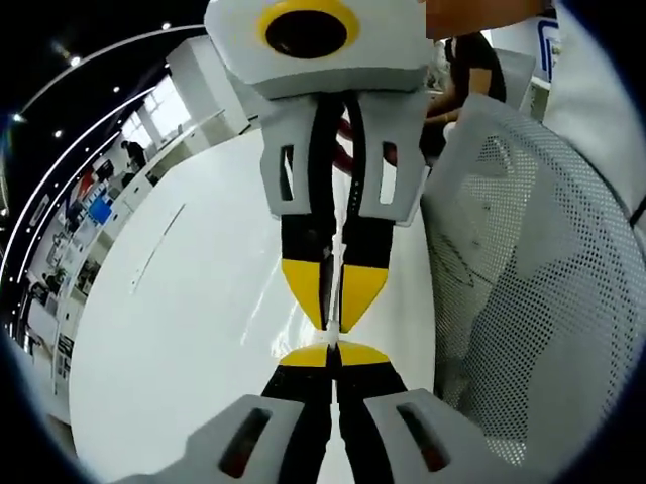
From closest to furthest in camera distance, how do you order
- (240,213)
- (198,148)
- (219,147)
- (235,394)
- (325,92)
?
(325,92)
(235,394)
(240,213)
(219,147)
(198,148)

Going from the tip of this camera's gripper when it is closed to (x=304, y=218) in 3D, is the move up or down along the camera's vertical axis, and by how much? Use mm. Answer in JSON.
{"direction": "up", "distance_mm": 62}

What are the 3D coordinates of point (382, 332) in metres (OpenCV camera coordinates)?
(0.051, 0.085, 0.186)

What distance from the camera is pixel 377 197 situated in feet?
0.293

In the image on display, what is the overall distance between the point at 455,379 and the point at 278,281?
8.91 inches

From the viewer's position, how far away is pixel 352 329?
19.6 cm

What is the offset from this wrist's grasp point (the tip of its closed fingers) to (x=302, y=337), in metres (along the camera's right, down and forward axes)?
(-0.024, 0.046, 0.079)

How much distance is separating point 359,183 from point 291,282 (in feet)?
0.202

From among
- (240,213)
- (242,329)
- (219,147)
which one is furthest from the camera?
(219,147)

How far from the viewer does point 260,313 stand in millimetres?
233

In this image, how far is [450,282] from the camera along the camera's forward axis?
0.659 ft

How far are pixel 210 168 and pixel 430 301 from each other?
0.742 metres

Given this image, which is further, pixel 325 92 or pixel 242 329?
pixel 242 329

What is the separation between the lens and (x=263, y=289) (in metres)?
0.253

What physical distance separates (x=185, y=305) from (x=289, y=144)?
1.012 ft

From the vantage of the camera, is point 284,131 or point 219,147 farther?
point 219,147

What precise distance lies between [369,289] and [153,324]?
38.4 cm

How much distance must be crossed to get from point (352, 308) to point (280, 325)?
0.141 meters

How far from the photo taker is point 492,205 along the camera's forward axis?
0.510 feet

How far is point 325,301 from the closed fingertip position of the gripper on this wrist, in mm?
20

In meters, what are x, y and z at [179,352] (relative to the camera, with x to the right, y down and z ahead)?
(-0.212, 0.155, 0.218)

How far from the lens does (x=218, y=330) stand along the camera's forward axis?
0.230m

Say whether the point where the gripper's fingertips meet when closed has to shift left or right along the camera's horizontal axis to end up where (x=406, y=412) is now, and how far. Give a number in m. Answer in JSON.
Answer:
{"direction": "right", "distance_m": 0.028}

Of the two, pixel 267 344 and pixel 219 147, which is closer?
pixel 267 344

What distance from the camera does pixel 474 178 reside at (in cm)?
17.9

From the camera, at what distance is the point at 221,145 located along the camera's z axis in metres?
0.800

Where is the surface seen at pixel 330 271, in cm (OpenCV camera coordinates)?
(0.1, 1.6, 12.0)
